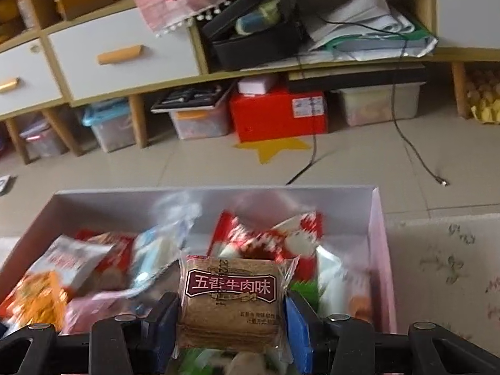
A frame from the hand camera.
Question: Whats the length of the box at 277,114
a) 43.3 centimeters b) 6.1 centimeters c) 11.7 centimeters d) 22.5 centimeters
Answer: d

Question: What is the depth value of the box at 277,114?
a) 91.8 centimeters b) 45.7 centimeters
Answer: a

